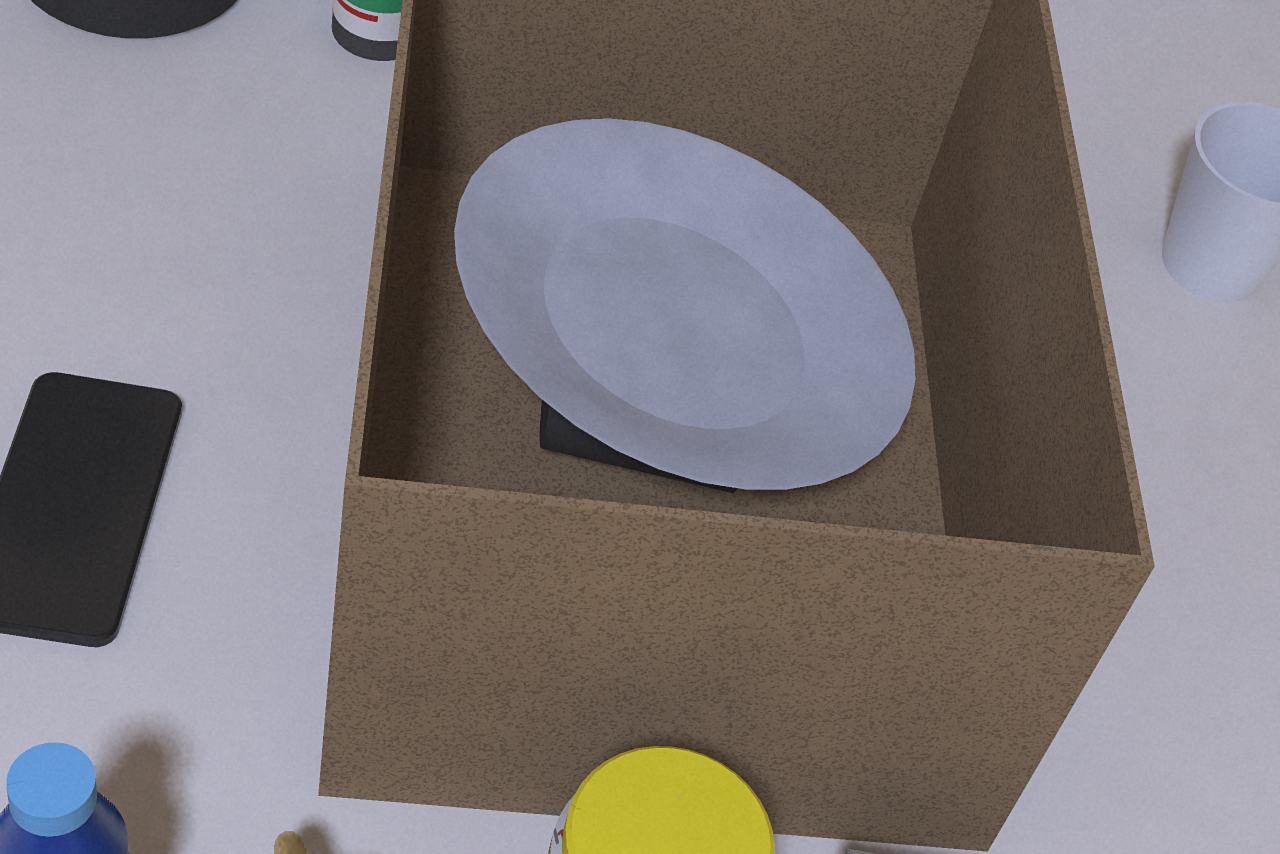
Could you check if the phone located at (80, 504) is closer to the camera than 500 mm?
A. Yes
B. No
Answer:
B
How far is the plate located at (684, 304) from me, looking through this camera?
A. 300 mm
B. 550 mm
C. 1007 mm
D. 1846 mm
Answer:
C
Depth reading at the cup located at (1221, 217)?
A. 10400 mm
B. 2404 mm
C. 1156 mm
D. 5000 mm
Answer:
C
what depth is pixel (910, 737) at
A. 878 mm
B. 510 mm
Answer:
A
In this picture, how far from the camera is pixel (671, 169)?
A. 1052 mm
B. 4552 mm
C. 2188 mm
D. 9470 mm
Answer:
A
